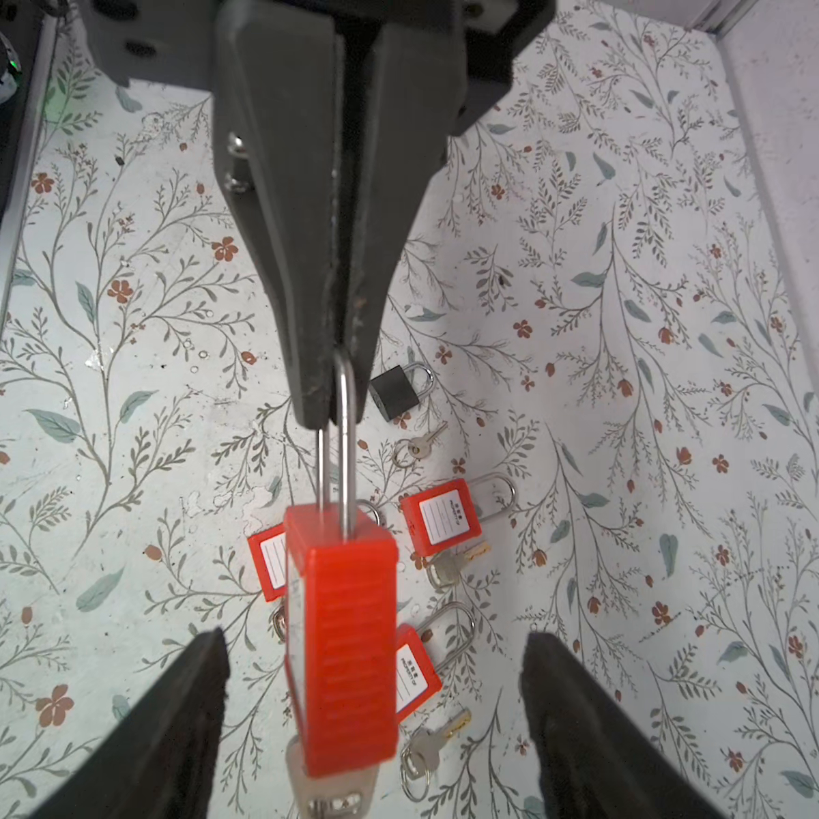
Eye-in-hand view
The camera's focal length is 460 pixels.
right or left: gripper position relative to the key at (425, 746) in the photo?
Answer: left
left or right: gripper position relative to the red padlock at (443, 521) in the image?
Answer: left
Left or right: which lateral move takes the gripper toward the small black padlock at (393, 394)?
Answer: right
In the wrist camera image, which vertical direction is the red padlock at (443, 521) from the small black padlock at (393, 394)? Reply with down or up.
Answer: down
